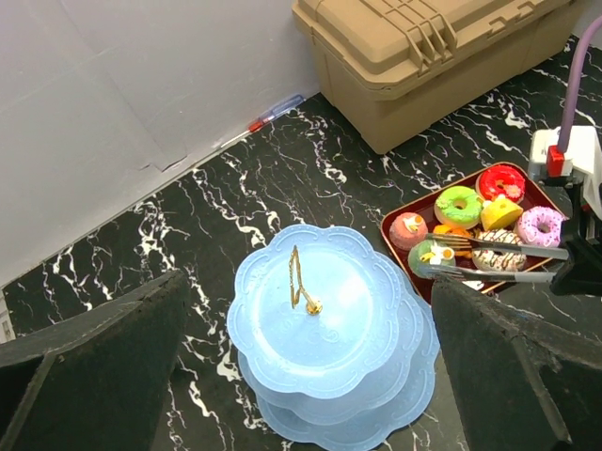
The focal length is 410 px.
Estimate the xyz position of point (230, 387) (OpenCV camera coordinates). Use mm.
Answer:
(-94, 219, 548)

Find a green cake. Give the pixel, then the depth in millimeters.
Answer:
[430, 256], 515 millimeters

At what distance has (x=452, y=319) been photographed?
124 millimetres

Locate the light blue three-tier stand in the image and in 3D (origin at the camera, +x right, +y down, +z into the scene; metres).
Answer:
(323, 311), at (0.020, 0.078, 0.367)

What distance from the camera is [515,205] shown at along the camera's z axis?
549 mm

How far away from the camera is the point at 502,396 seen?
0.302 feet

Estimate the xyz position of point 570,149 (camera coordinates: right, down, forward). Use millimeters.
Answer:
(202, -57, 296)

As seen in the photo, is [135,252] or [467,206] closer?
[467,206]

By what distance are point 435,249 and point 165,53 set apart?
48.1 cm

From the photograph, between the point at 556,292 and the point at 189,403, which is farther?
the point at 189,403

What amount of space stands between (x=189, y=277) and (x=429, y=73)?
459mm

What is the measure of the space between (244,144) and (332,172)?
0.18m

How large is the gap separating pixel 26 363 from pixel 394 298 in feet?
1.02

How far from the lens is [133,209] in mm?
726

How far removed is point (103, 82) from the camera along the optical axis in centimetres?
59.2

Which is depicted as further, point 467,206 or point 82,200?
point 82,200

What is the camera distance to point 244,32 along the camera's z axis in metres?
0.65

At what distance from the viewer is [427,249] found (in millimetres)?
520

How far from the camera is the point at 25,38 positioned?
50.7 cm
